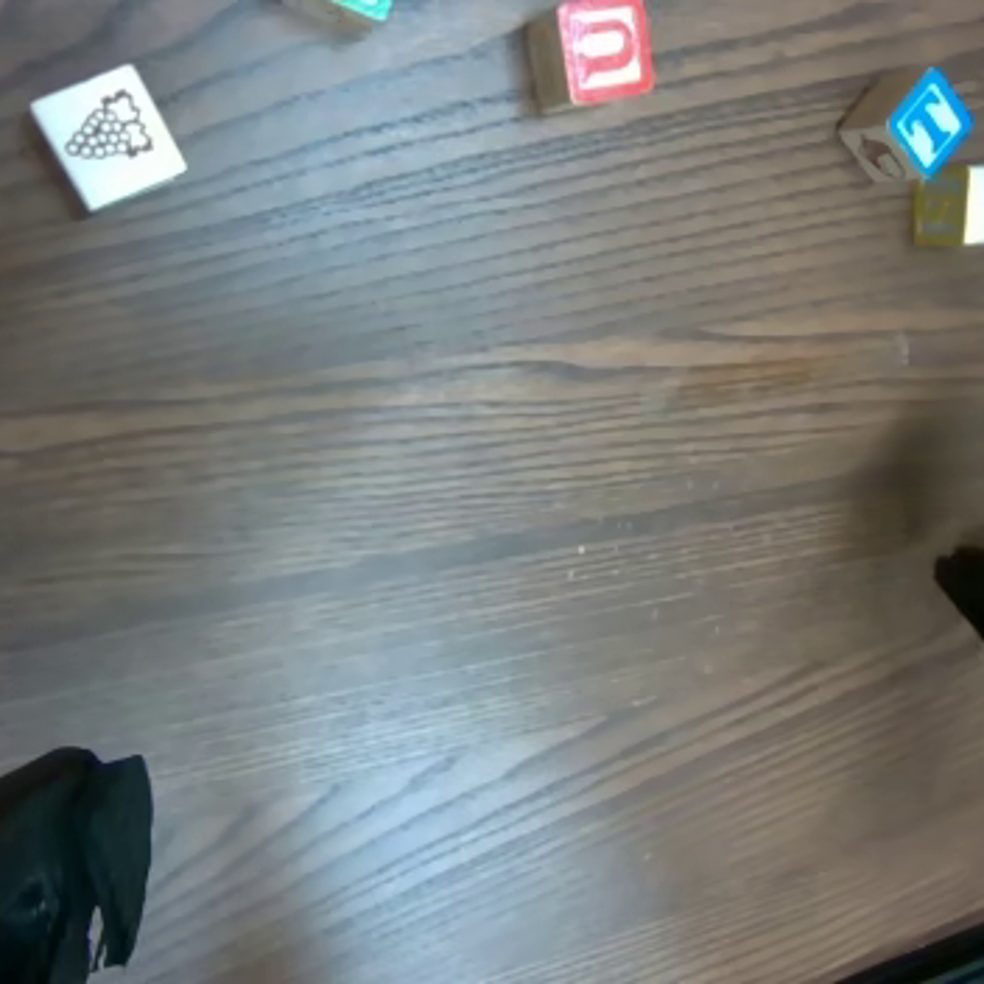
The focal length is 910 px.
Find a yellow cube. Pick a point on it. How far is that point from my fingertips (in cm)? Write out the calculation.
Where the fingertips would meet: at (545, 804), depth ≈ 9.5 cm
Yellow cube: at (971, 205), depth ≈ 35.8 cm
Ahead = object depth - fingertip depth = 35.8 - 9.5 = 26.3 cm
Right of the fingertips ≈ 16.6 cm
Down from the fingertips ≈ -14.4 cm
Total distance = sqrt(ahead^2 + right^2 + down^2) = sqrt(26.3^2 + 16.6^2 + (-14.4)^2) = 34.3 cm
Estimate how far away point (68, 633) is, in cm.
30.8
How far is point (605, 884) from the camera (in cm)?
42.2
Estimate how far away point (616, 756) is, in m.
0.41
